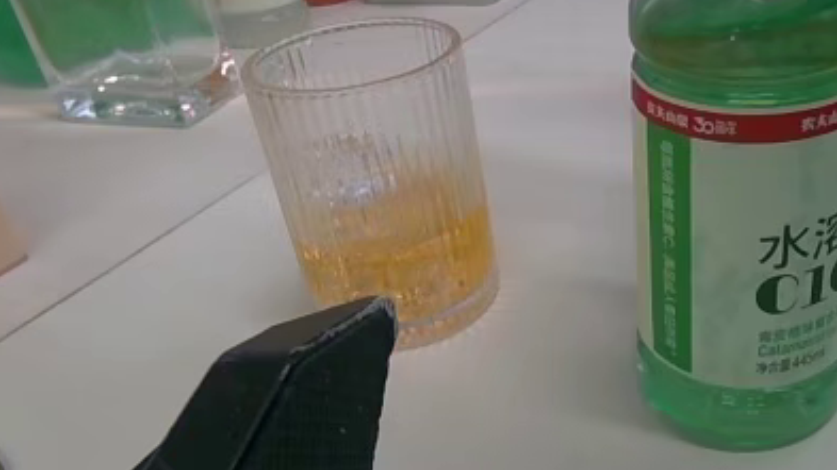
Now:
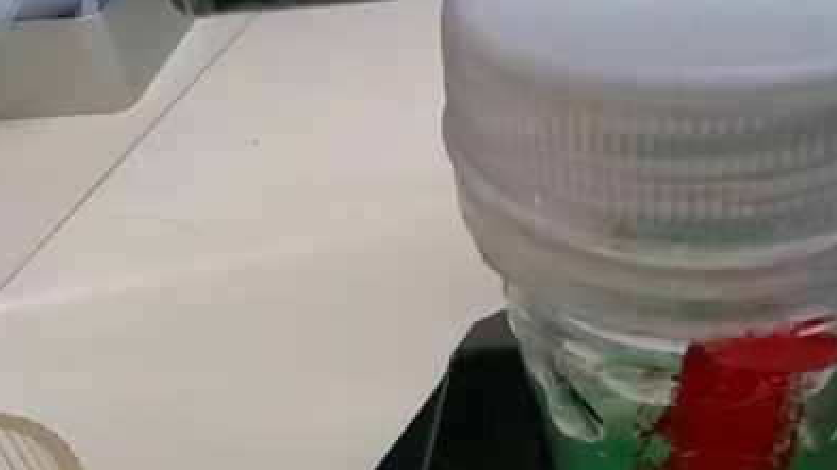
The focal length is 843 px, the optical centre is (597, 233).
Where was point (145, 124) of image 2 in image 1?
[502, 13]
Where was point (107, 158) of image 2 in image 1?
[474, 28]
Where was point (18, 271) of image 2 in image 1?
hidden
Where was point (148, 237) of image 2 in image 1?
[493, 69]
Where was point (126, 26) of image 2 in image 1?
out of view
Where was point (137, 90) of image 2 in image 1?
out of view
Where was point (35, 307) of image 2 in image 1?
hidden
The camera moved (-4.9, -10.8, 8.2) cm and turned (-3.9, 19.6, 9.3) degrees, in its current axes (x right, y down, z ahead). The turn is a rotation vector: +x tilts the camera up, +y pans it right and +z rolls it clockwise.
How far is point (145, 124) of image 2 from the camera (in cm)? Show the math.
Same point in image 1: (502, 13)
Lens distortion: small
Corrected for the turn = (502, 13) rotated by (3.9, -19.6, -9.3) degrees = (134, -33)
Parallax in y = -33 - 124 = -157 px
Pixels from centre = -33 - 233 = -266 px
Depth = (focal length · move down - pixels from centre · move ahead) / parallax = (843 · (-10.8) - (-266) · 8.2) / (-157) = (-9104.4 - (-2181.2)) / (-157) = -6923.2 / (-157) = 44.1 cm
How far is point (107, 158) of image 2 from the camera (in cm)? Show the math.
Same point in image 1: (474, 28)
Lens distortion: small
Corrected for the turn = (474, 28) rotated by (3.9, -19.6, -9.3) degrees = (102, -13)
Parallax in y = -13 - 158 = -171 px
Pixels from centre = -13 - 233 = -246 px
Depth = (focal length · move down - pixels from centre · move ahead) / parallax = (843 · (-10.8) - (-246) · 8.2) / (-171) = (-9104.4 - (-2017.2)) / (-171) = -7087.2 / (-171) = 41.4 cm
